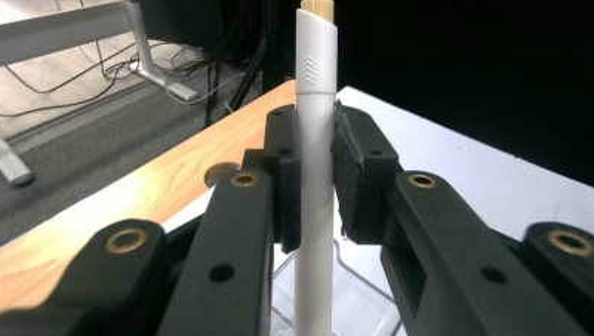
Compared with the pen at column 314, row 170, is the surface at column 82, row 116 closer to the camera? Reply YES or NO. NO
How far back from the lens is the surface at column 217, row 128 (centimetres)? 42.9 cm
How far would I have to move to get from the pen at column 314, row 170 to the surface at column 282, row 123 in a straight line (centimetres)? 2.1 cm
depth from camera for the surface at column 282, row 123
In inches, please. 4.2 in
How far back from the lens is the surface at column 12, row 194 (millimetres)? 1041 mm
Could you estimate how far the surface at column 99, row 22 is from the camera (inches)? 50.8 in
